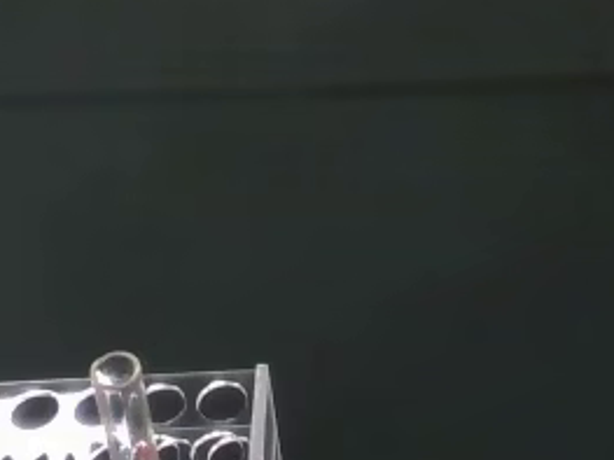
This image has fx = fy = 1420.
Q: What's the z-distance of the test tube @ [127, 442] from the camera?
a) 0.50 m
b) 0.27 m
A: a
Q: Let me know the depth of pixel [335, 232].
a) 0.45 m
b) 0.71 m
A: b
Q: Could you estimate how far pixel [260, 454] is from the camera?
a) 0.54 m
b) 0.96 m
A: a
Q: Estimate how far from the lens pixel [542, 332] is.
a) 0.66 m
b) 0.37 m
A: a
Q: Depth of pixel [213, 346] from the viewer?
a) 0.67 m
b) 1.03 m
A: a
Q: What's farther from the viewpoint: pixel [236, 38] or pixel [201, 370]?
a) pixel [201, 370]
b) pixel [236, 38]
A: b
